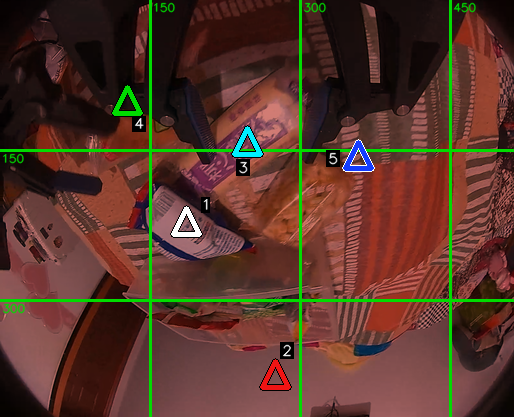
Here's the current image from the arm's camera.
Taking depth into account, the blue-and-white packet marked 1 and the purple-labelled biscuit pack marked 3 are 0.074 metres apart.
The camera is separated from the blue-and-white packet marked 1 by 0.142 metres.
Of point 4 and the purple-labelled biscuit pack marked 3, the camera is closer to point 4.
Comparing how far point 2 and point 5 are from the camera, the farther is point 2.
